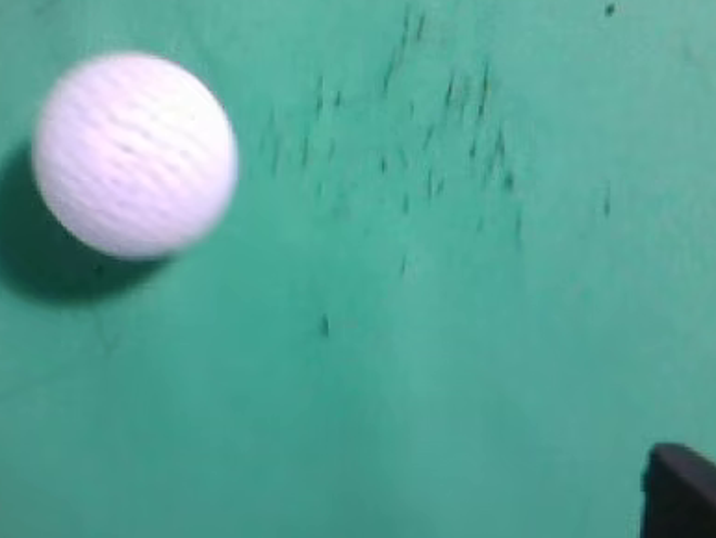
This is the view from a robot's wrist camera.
Q1. Find the distance between the spot at <418, 299> and the camera. In inches, please.
A1. The estimated depth of the spot at <418, 299> from the camera is 8.3 inches.

Q2. Guess how far the spot at <156, 357> is from the lens. In inches, please.
A2. In camera coordinates, the spot at <156, 357> has a depth of 8.3 inches.

Q3. Estimate how far from the lens the spot at <627, 93> is. In inches, please.
A3. The distance from the camera to the spot at <627, 93> is 8.4 inches.

Q4. Does the spot at <394, 106> lie beyond 18 inches of the camera? True or false?
A4. False.

Q5. Judging from the image, how far is the spot at <627, 93> from the spot at <685, 140> in inches?
A5. distance from the spot at <627, 93> to the spot at <685, 140> is roughly 0.7 inches

